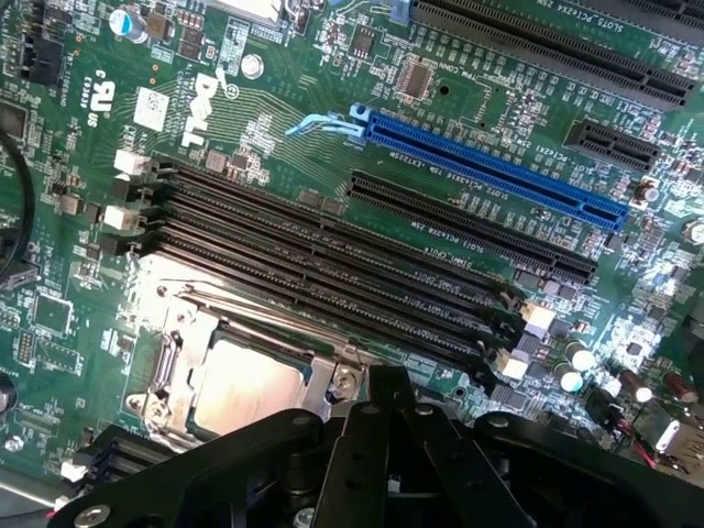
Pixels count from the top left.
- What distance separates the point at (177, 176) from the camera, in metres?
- Roughly 0.159 metres.
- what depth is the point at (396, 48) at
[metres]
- The camera is 0.145 metres from the point at (396, 48).
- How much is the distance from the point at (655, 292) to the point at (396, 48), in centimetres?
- It's about 12.7 centimetres.
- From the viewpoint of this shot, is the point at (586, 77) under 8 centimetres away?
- No.
